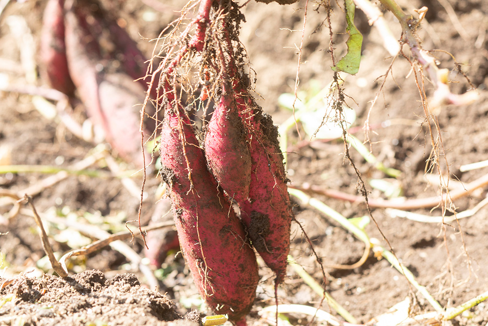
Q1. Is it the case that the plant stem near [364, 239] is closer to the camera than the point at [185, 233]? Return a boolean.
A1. False

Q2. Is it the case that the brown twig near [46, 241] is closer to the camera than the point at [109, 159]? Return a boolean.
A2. True

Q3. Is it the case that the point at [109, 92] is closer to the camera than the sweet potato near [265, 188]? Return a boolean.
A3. False

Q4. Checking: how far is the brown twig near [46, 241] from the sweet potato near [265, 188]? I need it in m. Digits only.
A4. 0.190

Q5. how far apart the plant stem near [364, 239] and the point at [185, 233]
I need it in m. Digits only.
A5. 0.198

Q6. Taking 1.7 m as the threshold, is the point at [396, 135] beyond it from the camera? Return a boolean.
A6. False

